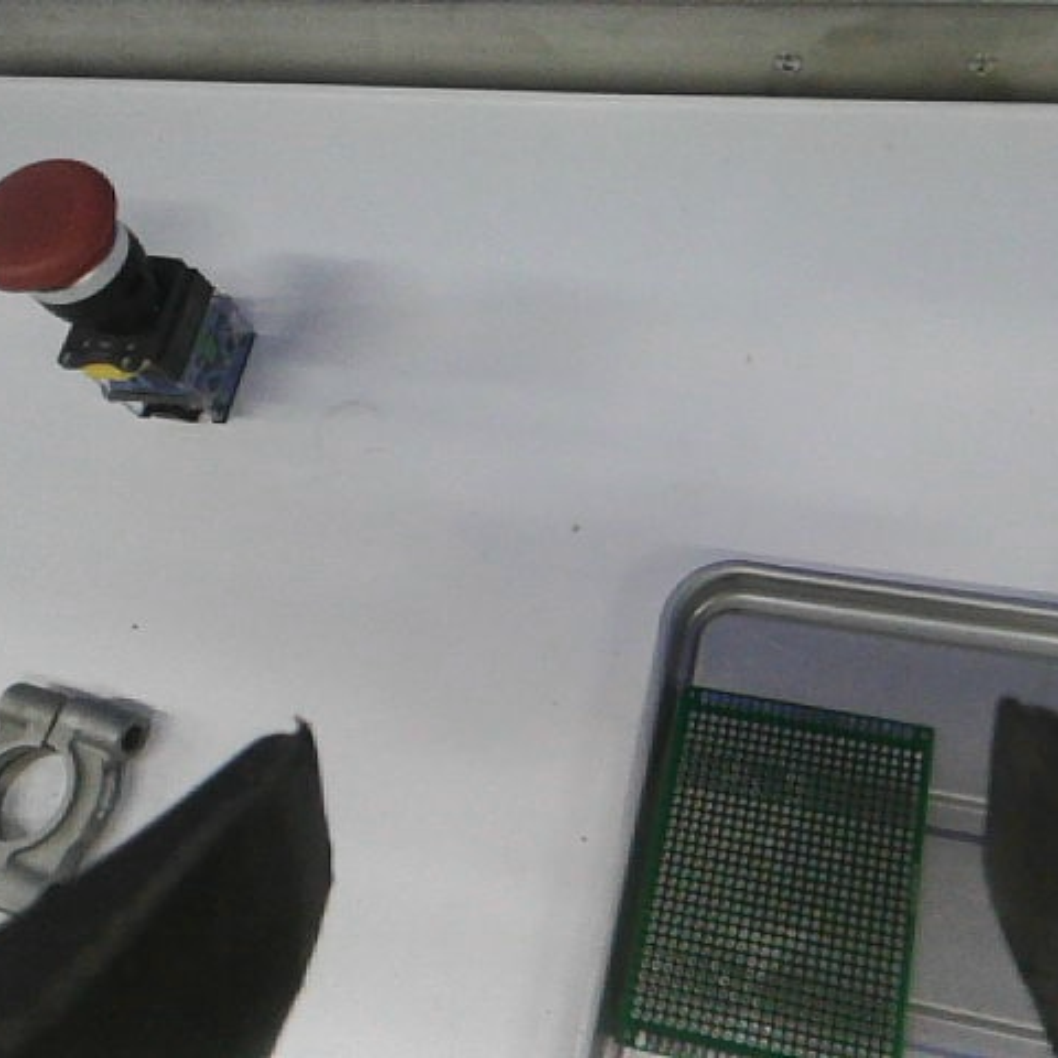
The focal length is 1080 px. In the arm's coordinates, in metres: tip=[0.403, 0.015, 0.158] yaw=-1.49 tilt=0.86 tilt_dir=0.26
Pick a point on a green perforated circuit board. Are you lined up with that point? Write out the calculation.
Green perforated circuit board: at (785, 871)
Where the gripper would land if lowered vertically: (791, 936)
Offset right in the picture ≈ -0.001 m
Offset up in the picture ≈ 0.014 m
Picture right, in the arm's axes = (cos(yaw), sin(yaw)) = (cos(-1.49), sin(-1.49)) = (0.081, -0.997)
Picture up, in the arm's axes = (-sin(yaw), cos(yaw)) = (0.997, 0.081)
Move = offset right × picture right + offset up × picture up = -0.001 × (0.081, -0.997) + 0.014 × (0.997, 0.081) = (0.014, 0.002) m
Goal = tip + move = (0.403, 0.015) + (0.014, 0.002) = (0.417, 0.017) m
Distance to move = √(0.014² + 0.002²) = 0.014 m
Lined up (within 0.02 m)? 0.014 < 0.02, so yes
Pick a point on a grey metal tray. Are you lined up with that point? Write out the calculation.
Grey metal tray: at (995, 627)
Where the gripper would land if lowered vertically: (791, 936)
Offset right in the picture ≈ 0.055 m
Offset up in the picture ≈ 0.067 m
Picture right, in the arm's axes = (cos(yaw), sin(yaw)) = (cos(-1.49), sin(-1.49)) = (0.081, -0.997)
Picture up, in the arm's axes = (-sin(yaw), cos(yaw)) = (0.997, 0.081)
Move = offset right × picture right + offset up × picture up = 0.055 × (0.081, -0.997) + 0.067 × (0.997, 0.081) = (0.071, -0.049) m
Goal = tip + move = (0.403, 0.015) + (0.071, -0.049) = (0.474, -0.034) m
Distance to move = √(0.071² + (-0.049)²) = 0.086 m
Lined up (within 0.02 m)? 0.086 ≥ 0.02, so no
